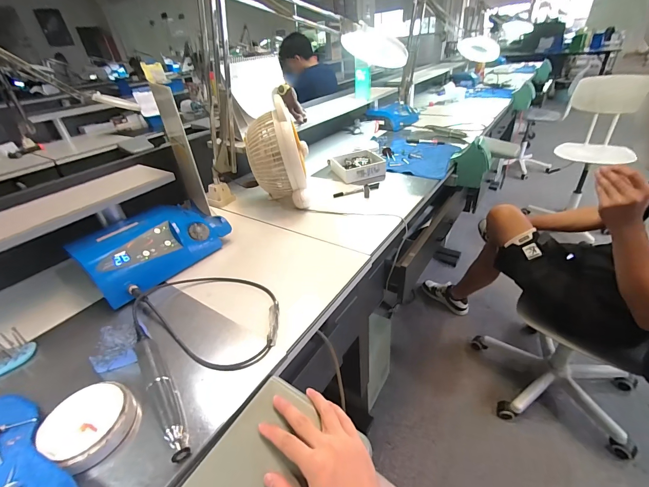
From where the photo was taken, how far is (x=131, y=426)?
0.347 metres

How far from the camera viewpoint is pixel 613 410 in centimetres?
112.6

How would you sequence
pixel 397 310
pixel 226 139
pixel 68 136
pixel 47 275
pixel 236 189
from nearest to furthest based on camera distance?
pixel 47 275, pixel 226 139, pixel 236 189, pixel 397 310, pixel 68 136

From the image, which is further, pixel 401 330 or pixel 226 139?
pixel 401 330

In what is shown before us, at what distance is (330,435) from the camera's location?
1.045 feet

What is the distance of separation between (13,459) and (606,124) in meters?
2.939

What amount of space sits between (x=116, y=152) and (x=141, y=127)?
2.075ft

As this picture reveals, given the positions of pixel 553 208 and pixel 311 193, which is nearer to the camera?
pixel 311 193

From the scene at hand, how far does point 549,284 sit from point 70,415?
3.787 ft

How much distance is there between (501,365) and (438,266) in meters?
0.673

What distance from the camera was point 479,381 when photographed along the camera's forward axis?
4.088 ft

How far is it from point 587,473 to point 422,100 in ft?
7.050

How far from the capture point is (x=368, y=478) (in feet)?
0.942

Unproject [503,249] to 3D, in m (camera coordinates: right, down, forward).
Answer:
(0.608, 0.020, 1.030)

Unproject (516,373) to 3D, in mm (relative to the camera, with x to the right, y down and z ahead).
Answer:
(804, 542, 1271)

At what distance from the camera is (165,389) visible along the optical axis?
14.21 inches

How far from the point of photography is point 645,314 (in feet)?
2.172

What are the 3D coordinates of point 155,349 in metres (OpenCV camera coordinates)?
(-0.226, 0.142, 0.406)

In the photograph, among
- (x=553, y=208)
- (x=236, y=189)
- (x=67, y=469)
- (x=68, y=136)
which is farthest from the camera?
(x=553, y=208)

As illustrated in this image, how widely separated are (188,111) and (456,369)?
249.4cm

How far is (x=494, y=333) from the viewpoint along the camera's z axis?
58.13 inches

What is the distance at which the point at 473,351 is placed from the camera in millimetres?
1391

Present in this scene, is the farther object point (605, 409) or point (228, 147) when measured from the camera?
point (605, 409)
